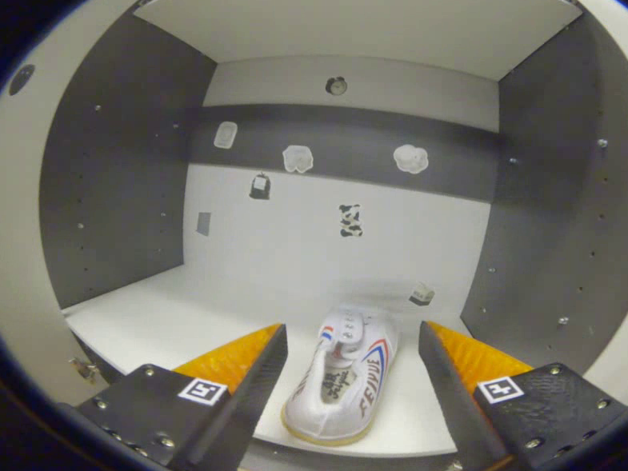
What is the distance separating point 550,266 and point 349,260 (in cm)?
27.4

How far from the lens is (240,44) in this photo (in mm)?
292

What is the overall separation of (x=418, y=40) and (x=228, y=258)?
0.488 meters

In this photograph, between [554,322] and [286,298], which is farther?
[286,298]

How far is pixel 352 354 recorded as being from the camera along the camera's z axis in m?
0.208

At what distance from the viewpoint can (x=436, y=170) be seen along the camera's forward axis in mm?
316

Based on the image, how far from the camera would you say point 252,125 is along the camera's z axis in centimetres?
36.9

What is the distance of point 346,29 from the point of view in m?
0.236

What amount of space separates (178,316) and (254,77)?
424 mm

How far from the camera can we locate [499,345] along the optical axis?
0.665 ft

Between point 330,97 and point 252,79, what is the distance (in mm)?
149

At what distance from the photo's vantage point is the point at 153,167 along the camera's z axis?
0.328m

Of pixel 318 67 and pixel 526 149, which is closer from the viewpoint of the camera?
pixel 526 149

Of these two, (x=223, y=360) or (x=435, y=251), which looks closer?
(x=223, y=360)

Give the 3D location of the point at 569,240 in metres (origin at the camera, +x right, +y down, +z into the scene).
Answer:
(0.198, 0.008, 0.127)

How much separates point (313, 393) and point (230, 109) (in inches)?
17.56

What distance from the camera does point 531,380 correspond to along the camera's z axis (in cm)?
5.2

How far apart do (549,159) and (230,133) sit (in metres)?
0.442

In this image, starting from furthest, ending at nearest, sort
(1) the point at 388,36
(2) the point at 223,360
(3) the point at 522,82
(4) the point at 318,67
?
(4) the point at 318,67, (1) the point at 388,36, (3) the point at 522,82, (2) the point at 223,360

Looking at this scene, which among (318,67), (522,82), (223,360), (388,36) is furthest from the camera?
(318,67)

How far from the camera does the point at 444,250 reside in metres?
0.340

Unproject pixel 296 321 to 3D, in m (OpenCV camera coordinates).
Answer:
(-0.027, 0.132, 0.330)

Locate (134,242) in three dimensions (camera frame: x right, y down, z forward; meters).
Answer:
(-0.278, 0.017, 0.325)
